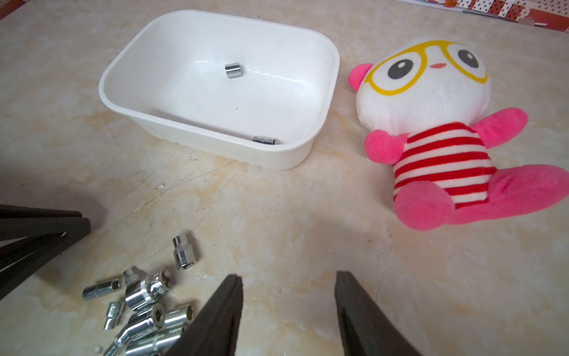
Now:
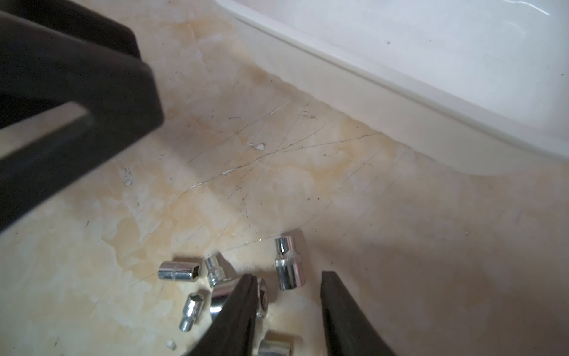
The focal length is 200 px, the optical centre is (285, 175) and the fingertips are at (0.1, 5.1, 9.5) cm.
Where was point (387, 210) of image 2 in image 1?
[245, 203]
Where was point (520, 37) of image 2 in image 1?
[302, 95]
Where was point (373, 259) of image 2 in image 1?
[239, 234]
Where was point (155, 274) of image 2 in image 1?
[80, 302]
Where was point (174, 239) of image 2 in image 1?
[96, 270]
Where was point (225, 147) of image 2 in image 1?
[134, 193]
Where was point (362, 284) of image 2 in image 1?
[234, 250]
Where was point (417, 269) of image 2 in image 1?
[265, 230]
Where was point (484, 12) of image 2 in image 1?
[284, 86]
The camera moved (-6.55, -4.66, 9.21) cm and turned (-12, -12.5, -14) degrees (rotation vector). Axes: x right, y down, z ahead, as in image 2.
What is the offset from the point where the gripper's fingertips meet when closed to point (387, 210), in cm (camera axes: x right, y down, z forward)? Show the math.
Match in image 1: (245, 203)
Lens distortion: small
Without the rotation = (245, 203) rotated by (12, 12.5, 14) degrees = (289, 156)
Parallax in x = 289 − 387 = -98 px
Pixels from centre = 289 − 285 = 4 px
Depth = (focal length × move right − pixels from centre × move ahead) / parallax = (200 × (-6.55) − 4 × 9.21) / (-98) = (-1310 − 36.84) / (-98) = -1346.84 / (-98) = 13.7 cm
Right of the camera = (x − centre x) × depth / focal length = (387 − 285) × 13.7 / 200 = 7.0 cm
Down from the camera = (y − centre y) × depth / focal length = (210 − 175) × 13.7 / 200 = 2.4 cm
Offset = (right, down, depth) − fingertips = (7.0, 2.4, 13.7) − (0.1, 5.1, 9.5) = (6.9, -2.7, 4.2) cm
Would the fingertips close on that exact spot? no
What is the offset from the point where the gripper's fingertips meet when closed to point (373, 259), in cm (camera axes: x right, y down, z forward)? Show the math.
Match in image 1: (239, 234)
Lens distortion: small
Without the rotation = (239, 234) rotated by (12, 12.5, 14) degrees = (277, 183)
Parallax in x = 277 − 373 = -96 px
Pixels from centre = 277 − 285 = -8 px
Depth = (focal length × move right − pixels from centre × move ahead) / parallax = (200 × (-6.55) − (-8) × 9.21) / (-96) = (-1310 − (-73.68)) / (-96) = -1236.32 / (-96) = 12.9 cm
Right of the camera ≈ 5.7 cm
Down from the camera ≈ 5.1 cm
Offset = (right, down, depth) − fingertips = (5.7, 5.1, 12.9) − (0.1, 5.1, 9.5) = (5.6, 0.0, 3.4) cm
Would the fingertips close on that exact spot? no
